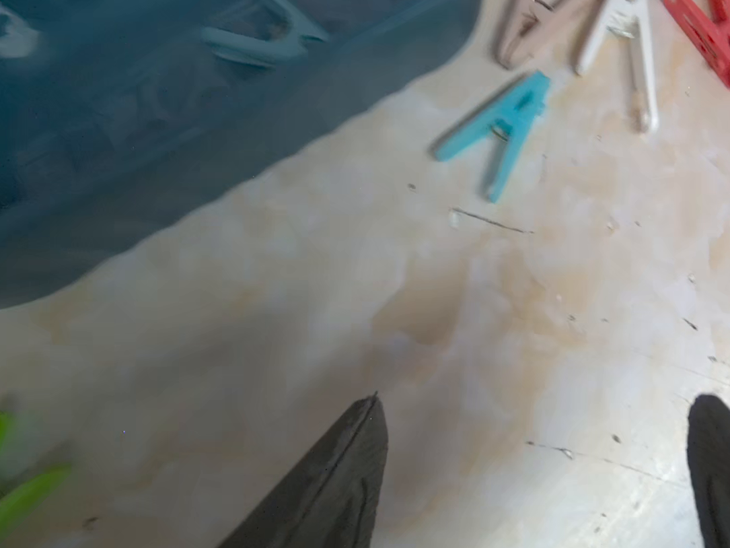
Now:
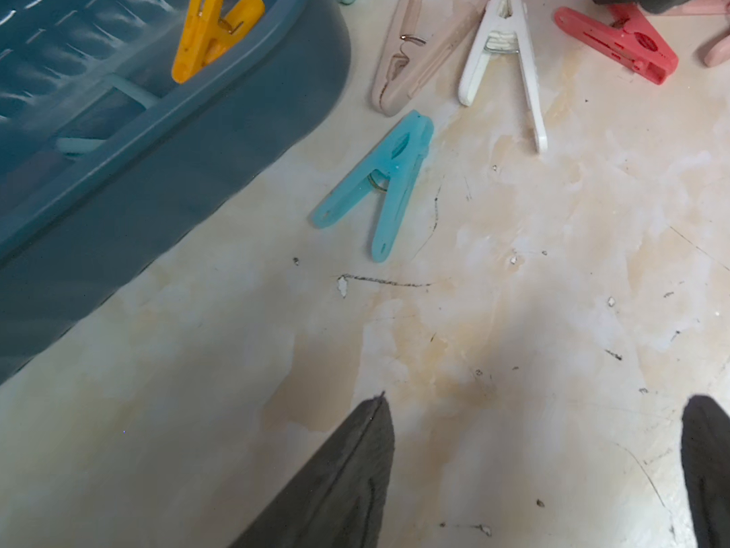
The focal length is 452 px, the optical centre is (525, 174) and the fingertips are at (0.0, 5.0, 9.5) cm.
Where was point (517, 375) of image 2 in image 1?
[605, 326]
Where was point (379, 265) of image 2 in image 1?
[489, 206]
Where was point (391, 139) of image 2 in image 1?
[515, 92]
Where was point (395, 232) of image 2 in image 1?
[505, 179]
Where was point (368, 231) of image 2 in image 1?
[483, 173]
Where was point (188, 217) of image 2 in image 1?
[316, 130]
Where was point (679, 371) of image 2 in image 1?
out of view
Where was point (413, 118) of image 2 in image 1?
[537, 77]
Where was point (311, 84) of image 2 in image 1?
[460, 27]
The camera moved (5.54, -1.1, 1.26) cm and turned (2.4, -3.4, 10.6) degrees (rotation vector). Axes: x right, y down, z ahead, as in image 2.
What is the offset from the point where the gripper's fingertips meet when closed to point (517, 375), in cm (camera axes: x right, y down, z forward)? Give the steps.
Match in image 1: (605, 326)
Lens distortion: small
With the camera's turn undone = (605, 326) rotated by (-2.4, 3.4, -10.6) degrees = (664, 329)
Disparity in x = 664 - 517 = 147 px
Pixels from centre = 664 - 525 = 139 px
Depth = (focal length * move right - pixels from centre * move ahead) / disparity = (452 * 5.54 - 139 * 1.26) / 147 = (2504.08 - 175.14) / 147 = 2328.94 / 147 = 15.8 cm
Right of the camera ≈ -0.3 cm
Down from the camera ≈ 6.6 cm
Offset = (right, down, depth) - fingertips = (-0.3, 6.6, 15.8) - (0.0, 5.0, 9.5) = (-0.3, 1.6, 6.3) cm
Would the fingertips close on that exact spot? no
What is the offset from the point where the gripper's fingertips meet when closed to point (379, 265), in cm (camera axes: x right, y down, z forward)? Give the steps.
Match in image 1: (489, 206)
Lens distortion: small
With the camera's turn undone = (489, 206) rotated by (-2.4, 3.4, -10.6) degrees = (524, 229)
Disparity in x = 524 - 379 = 145 px
Pixels from centre = 524 - 525 = -1 px
Depth = (focal length * move right - pixels from centre * move ahead) / disparity = (452 * 5.54 - (-1) * 1.26) / 145 = (2504.08 - (-1.26)) / 145 = 2505.34 / 145 = 17.3 cm
Right of the camera ≈ -5.6 cm
Down from the camera ≈ 3.2 cm
Offset = (right, down, depth) - fingertips = (-5.6, 3.2, 17.3) - (0.0, 5.0, 9.5) = (-5.6, -1.8, 7.8) cm
Would the fingertips close on that exact spot? no
